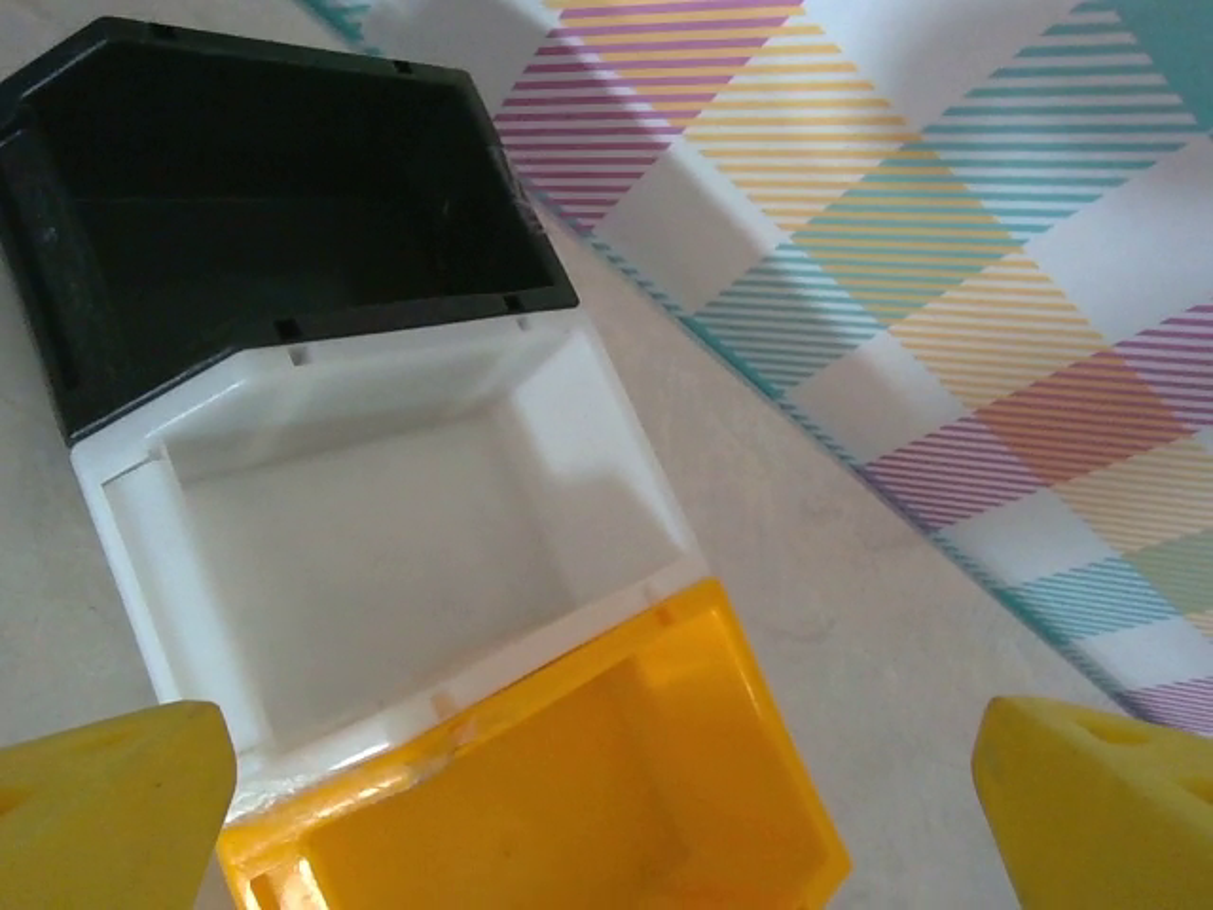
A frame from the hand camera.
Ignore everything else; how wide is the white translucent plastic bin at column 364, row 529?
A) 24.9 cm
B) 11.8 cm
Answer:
B)
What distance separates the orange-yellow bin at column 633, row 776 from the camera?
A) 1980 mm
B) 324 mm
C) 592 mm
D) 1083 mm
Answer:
B)
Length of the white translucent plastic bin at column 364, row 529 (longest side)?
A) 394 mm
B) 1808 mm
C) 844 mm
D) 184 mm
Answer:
D)
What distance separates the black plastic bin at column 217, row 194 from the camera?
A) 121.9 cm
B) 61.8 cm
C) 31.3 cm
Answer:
C)
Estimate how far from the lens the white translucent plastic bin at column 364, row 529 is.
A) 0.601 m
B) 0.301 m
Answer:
B)
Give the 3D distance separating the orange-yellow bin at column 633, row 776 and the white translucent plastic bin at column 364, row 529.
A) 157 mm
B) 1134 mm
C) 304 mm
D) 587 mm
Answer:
A)
